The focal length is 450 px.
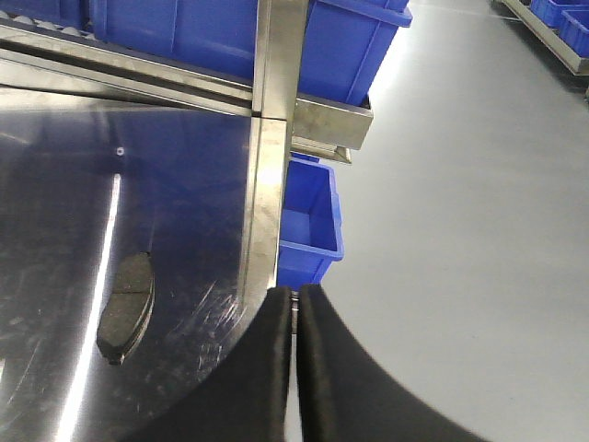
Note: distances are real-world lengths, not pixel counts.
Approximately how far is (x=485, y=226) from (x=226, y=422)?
1.891 meters

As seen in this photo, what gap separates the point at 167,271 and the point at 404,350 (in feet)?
3.472

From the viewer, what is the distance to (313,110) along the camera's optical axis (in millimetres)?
731

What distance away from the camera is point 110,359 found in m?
0.364

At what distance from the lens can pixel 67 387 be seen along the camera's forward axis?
0.345 metres

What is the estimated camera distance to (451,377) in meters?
1.285

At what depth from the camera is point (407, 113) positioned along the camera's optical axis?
2.405 m

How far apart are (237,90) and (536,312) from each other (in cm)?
129.4

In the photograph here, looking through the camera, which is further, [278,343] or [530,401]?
[530,401]

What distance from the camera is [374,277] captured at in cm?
152.3

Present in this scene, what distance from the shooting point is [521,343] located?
1.396 m

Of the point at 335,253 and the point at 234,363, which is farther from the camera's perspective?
the point at 335,253

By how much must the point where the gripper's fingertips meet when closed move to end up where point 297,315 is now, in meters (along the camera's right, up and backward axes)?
(0.001, 0.005, 0.017)

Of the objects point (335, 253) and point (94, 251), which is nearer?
point (94, 251)

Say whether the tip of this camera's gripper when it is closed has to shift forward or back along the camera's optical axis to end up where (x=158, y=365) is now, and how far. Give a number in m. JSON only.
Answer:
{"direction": "forward", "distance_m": 0.248}

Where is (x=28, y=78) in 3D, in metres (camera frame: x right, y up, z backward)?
(-0.378, 0.182, -0.650)

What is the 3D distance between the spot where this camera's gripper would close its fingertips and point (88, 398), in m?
0.292

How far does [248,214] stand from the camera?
517 mm

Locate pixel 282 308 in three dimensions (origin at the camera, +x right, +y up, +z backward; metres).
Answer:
(-0.002, -0.023, -0.101)

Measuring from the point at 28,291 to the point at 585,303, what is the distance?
1700 mm

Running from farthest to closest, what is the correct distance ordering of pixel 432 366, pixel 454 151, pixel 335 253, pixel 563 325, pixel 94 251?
pixel 454 151
pixel 563 325
pixel 432 366
pixel 335 253
pixel 94 251

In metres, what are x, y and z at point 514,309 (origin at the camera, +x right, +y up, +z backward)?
(0.720, -0.338, -1.493)

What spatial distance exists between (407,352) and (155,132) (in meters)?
1.022

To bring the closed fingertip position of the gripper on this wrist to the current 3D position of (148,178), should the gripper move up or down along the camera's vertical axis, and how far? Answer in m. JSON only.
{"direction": "up", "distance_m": 0.064}

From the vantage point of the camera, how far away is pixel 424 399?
4.011ft

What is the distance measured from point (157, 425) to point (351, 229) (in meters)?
1.638

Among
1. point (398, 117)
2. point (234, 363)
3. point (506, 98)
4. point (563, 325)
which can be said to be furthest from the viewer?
point (506, 98)
